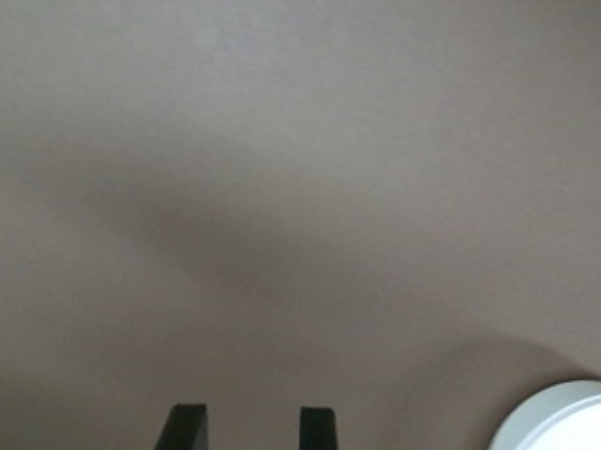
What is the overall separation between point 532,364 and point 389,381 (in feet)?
0.248

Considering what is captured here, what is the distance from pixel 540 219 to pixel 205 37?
190 mm

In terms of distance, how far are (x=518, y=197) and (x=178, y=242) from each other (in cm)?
17.2

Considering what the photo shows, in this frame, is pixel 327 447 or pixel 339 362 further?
pixel 339 362

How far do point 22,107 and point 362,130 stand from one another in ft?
0.536

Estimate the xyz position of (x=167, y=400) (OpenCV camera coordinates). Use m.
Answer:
(-0.067, 0.087, 0.382)

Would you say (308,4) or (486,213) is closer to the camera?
(308,4)

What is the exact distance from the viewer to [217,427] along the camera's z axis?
387mm

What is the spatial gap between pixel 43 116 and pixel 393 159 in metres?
0.170

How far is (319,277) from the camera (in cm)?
37.8

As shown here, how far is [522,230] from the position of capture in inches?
15.04

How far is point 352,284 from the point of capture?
380mm

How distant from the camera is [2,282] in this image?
36.5cm

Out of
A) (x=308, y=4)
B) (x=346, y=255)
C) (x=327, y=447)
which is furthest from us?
(x=346, y=255)

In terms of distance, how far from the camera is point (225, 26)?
353mm

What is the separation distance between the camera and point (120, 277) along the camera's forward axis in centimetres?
36.9

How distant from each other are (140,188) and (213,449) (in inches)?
5.42

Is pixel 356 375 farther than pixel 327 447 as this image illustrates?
Yes

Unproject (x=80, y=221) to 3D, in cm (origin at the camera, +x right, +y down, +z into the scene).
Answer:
(-10.7, -0.2, 36.3)

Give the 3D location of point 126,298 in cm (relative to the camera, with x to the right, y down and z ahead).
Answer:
(-8.5, 3.6, 37.1)

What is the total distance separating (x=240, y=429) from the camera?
38.8 cm

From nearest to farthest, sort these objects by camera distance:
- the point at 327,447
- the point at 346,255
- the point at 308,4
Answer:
the point at 327,447
the point at 308,4
the point at 346,255

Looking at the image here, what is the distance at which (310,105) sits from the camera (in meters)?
0.362
